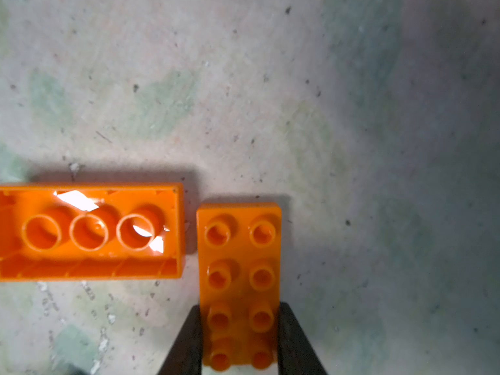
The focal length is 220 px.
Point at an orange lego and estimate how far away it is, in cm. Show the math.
Pixel: (66, 231)
Edge pixels: (82, 184), (83, 279)
Size in the image = √((83 - 82)² + (279 - 184)²) = 95 px
True size ≈ 3.2 cm
Depth = focal length × true size / size in the image = 220 × 3.2 / 95 = 7.4 cm
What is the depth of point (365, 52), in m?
0.084
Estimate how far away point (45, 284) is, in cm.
9.2
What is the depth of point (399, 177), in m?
0.093
